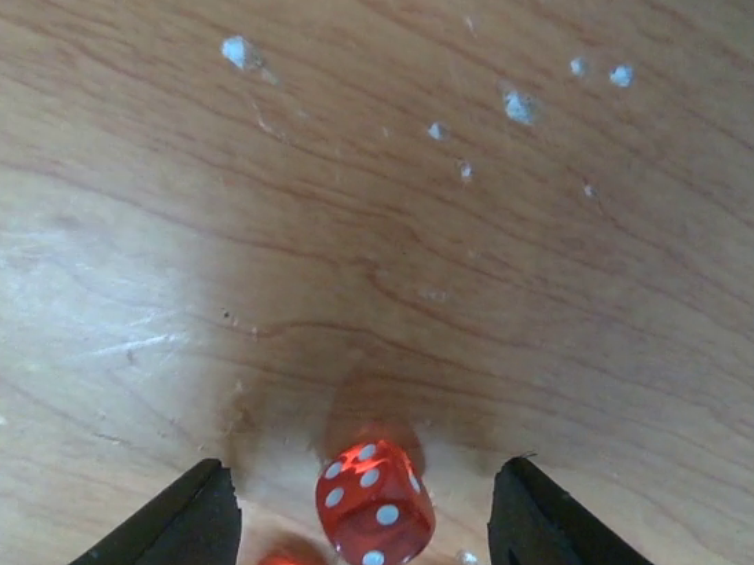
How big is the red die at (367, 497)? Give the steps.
Real size ≈ 2.1 cm
Edges: (344, 452), (403, 564)
Size in the image = √((403 − 344)² + (564 − 452)²) = 127 px
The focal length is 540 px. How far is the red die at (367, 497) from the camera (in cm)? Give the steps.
Distance from the camera = focal length × real size / size in the image = 540 × 2.1 / 127 = 8.9 cm
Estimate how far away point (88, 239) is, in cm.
8.5
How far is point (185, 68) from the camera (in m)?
0.077
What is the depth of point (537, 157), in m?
0.082
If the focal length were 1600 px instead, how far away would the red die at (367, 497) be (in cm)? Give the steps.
Distance from the camera = focal length × real size / size in the image = 1600 × 2.1 / 127 = 26.5 cm
